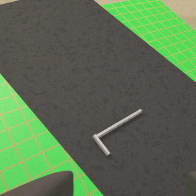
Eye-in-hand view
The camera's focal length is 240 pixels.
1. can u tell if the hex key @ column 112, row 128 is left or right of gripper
For the hex key @ column 112, row 128, it's left.
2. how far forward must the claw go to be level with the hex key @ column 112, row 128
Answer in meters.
0.164 m more.
